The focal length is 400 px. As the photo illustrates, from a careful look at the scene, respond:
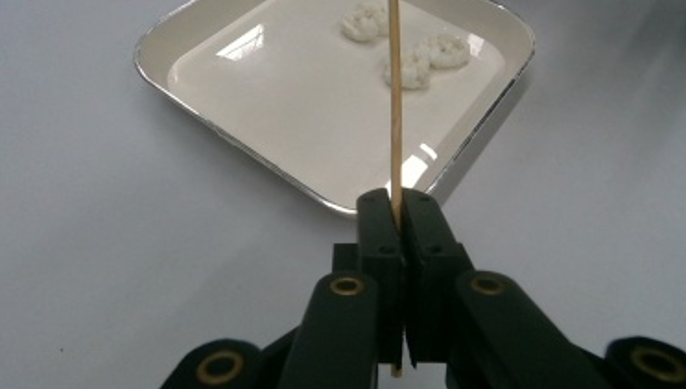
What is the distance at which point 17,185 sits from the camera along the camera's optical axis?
0.533 feet

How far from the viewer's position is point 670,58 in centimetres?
22.0

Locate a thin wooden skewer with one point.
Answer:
(393, 96)

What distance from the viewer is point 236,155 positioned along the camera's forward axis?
17.4 cm

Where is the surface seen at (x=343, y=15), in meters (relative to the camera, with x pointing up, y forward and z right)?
(0.098, 0.220, 0.001)

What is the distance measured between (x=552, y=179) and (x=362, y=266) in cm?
13.2

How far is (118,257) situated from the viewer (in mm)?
148

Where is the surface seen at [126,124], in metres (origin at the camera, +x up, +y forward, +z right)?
(0.031, 0.181, -0.097)

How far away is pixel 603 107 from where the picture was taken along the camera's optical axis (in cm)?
19.8

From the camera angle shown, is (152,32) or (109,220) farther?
(152,32)

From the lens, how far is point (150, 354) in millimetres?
131

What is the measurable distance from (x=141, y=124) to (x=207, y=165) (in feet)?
0.130

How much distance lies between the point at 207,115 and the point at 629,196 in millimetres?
190

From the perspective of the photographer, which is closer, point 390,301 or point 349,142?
point 390,301

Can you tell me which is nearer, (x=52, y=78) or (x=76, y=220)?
(x=76, y=220)

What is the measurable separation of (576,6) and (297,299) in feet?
0.796

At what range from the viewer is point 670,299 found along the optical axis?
14.6cm

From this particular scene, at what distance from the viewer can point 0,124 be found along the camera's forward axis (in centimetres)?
17.8
